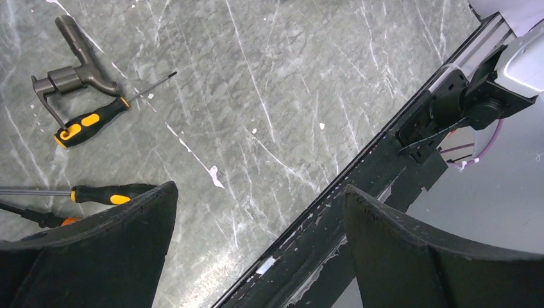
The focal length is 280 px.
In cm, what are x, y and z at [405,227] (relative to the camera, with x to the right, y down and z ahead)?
(4.3, 2.3, 8.8)

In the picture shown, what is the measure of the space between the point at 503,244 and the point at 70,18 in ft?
2.533

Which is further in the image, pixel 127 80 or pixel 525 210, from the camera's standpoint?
pixel 525 210

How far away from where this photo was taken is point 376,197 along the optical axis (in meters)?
0.437

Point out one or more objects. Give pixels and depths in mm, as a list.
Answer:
- grey metal lever handle (43, 86): 296 mm

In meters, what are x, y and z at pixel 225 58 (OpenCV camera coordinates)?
(-0.065, -0.137, 0.390)

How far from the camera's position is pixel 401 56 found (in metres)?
0.485

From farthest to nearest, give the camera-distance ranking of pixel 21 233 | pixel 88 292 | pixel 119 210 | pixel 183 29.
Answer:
pixel 183 29 > pixel 21 233 > pixel 119 210 > pixel 88 292

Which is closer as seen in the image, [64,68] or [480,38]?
[64,68]

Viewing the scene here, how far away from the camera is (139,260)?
4.16 inches

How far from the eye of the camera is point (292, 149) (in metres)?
0.406

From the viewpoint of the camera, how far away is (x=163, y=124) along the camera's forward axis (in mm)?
357

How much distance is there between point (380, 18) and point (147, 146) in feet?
1.425

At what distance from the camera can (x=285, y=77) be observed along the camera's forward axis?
41.4 cm

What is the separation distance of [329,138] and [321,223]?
12.8 centimetres

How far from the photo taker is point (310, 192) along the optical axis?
0.408m

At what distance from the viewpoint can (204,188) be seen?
0.364 m

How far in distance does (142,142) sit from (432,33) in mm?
535
